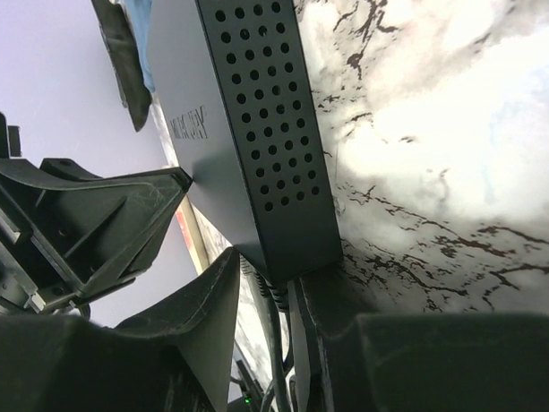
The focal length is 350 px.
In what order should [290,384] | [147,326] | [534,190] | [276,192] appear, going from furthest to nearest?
1. [290,384]
2. [276,192]
3. [147,326]
4. [534,190]

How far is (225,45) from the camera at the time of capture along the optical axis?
0.284 feet

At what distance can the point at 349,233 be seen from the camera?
10.3 centimetres

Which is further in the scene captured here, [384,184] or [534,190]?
[384,184]

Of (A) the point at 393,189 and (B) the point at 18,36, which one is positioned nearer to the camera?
(A) the point at 393,189

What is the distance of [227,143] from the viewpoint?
9.9 centimetres

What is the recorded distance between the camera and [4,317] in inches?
1.36

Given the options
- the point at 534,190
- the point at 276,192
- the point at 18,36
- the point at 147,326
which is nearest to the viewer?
the point at 534,190

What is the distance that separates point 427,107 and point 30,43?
2.455 feet

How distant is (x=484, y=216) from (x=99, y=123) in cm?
70.4

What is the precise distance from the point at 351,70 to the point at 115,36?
51.6 cm

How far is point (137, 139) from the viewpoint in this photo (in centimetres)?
66.7

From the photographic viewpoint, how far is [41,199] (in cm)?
20.7

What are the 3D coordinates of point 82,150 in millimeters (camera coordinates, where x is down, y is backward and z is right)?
(-101, -641, -350)

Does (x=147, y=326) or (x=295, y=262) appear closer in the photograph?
(x=147, y=326)

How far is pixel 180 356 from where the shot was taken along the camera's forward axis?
0.060 meters

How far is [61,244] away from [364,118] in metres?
0.194

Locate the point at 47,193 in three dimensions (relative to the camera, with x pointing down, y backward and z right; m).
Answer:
(-0.007, -0.207, -0.134)

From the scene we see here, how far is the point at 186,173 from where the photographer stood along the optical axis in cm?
19.7

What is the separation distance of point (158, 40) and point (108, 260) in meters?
0.119

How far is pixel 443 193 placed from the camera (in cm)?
6.5

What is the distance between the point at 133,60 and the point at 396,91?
20.38 inches

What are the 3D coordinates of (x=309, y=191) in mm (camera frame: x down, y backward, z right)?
(-4, -102, 10)
